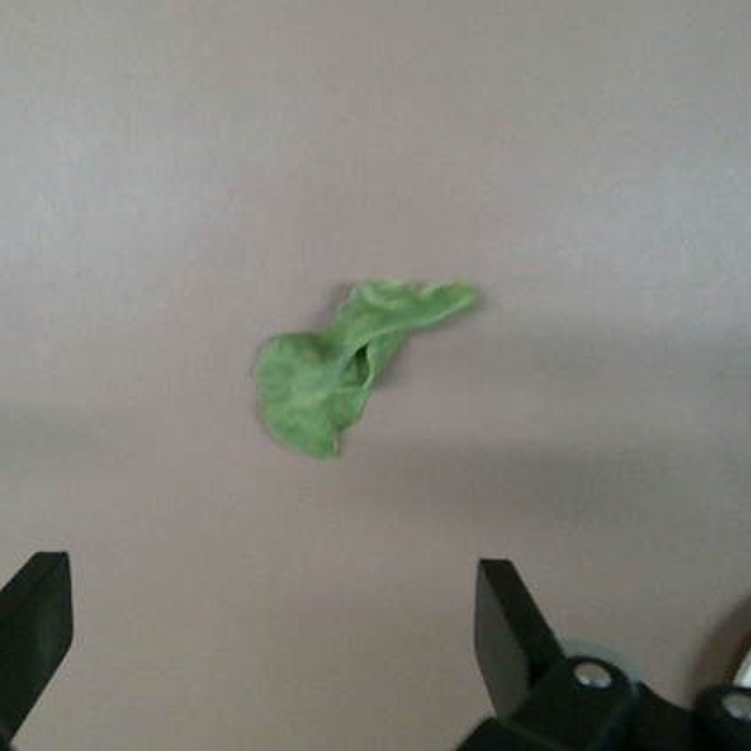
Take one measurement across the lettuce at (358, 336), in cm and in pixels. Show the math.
Actual size ≈ 11.8 cm
Edge pixels: (271, 431), (407, 283)
Size in pixels = sqrt((407 - 271)^2 + (431 - 283)^2) = 201 px
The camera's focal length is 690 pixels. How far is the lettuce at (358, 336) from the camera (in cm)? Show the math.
Depth = focal length * actual size / size in pixels = 690 * 11.8 / 201 = 40.5 cm
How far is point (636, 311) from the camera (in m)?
0.410
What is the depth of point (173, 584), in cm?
42.5
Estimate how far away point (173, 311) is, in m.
0.408
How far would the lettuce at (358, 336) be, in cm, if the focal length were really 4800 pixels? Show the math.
Depth = focal length * actual size / size in pixels = 4800 * 11.8 / 201 = 281.8 cm
